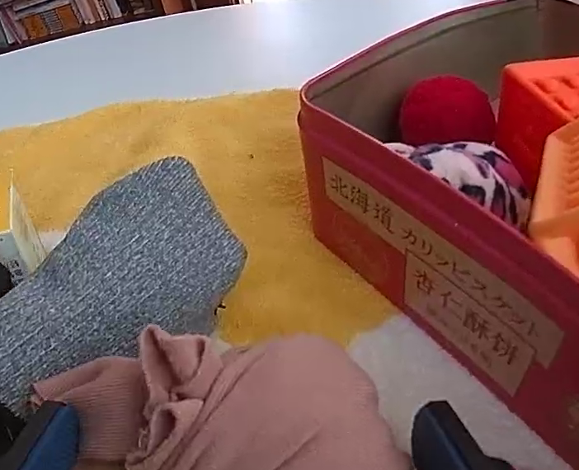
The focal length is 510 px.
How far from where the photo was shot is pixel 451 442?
9.1cm

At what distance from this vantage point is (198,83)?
1.031 feet

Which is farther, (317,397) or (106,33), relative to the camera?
(106,33)

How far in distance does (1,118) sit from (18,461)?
346 millimetres

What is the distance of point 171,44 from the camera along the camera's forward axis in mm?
381

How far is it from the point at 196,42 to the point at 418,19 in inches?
6.75

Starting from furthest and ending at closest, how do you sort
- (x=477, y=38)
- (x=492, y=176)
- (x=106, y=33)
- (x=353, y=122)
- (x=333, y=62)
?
1. (x=106, y=33)
2. (x=333, y=62)
3. (x=477, y=38)
4. (x=353, y=122)
5. (x=492, y=176)

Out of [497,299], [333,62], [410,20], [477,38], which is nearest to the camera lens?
[497,299]

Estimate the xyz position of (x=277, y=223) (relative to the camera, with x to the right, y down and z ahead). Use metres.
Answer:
(-0.005, -0.005, 0.206)

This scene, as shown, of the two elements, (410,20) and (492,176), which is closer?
(492,176)

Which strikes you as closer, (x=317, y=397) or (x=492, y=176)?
(x=317, y=397)

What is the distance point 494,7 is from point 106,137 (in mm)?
222

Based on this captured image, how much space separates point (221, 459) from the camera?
9.5 cm

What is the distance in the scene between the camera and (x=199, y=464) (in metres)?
0.095

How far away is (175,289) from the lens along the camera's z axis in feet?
0.451

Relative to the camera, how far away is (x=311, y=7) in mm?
396

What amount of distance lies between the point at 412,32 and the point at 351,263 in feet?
0.327

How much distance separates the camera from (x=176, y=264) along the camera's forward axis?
0.454 feet

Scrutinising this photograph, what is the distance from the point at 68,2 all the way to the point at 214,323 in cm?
161.3

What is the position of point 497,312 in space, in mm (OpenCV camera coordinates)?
(55, 19, 124)

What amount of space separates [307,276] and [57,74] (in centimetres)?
32.4

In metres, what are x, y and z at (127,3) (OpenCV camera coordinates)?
(-0.487, -0.732, 1.400)

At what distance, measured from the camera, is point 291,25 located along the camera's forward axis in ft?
1.209
